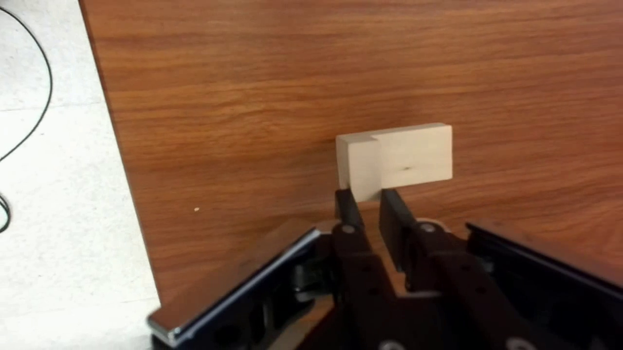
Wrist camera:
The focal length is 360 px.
d(point (184, 300), point (585, 68)) (mm) ... 254
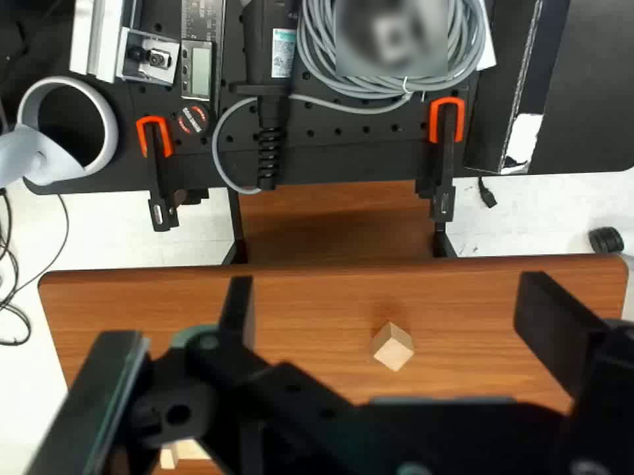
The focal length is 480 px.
d(point (22, 291), point (62, 44)) (mm) ... 1201
